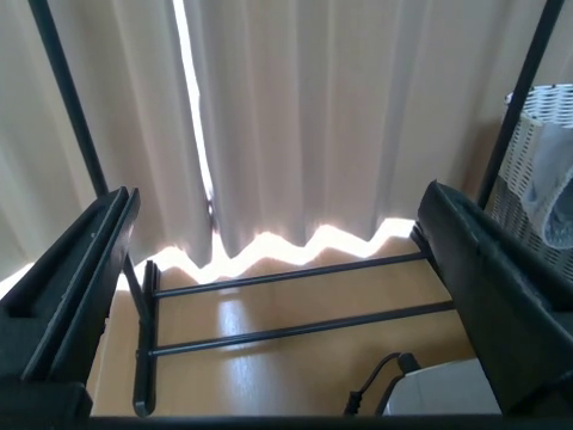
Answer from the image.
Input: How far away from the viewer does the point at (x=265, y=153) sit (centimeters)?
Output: 88.1
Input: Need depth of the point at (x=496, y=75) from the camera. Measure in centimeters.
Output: 85.8
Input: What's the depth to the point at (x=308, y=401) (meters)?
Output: 0.759
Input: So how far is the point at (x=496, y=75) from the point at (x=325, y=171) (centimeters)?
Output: 40.5
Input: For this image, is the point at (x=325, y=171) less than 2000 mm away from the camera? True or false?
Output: True
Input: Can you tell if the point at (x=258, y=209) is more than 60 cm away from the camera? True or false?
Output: True
